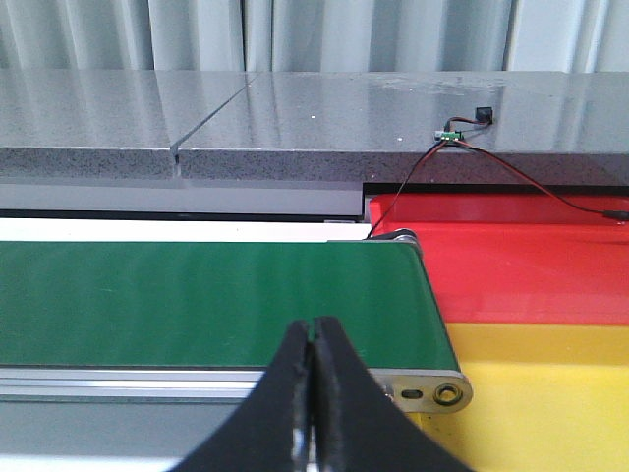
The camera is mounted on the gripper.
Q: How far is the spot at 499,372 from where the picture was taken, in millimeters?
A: 360 mm
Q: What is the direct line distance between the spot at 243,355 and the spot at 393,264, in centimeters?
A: 14.3 cm
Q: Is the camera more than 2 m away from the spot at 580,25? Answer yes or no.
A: no
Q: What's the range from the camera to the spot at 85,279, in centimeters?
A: 35.8 cm
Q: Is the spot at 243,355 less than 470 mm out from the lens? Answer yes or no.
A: yes
